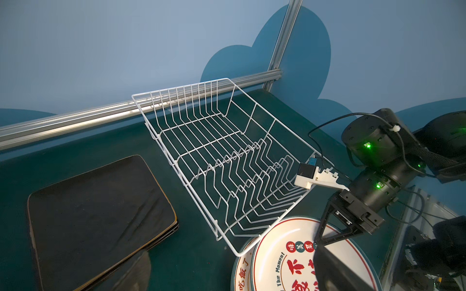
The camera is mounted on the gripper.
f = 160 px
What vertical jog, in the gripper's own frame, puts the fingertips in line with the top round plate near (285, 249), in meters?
0.201 down

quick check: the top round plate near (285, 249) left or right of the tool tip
right

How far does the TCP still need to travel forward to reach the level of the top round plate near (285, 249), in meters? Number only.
0.137

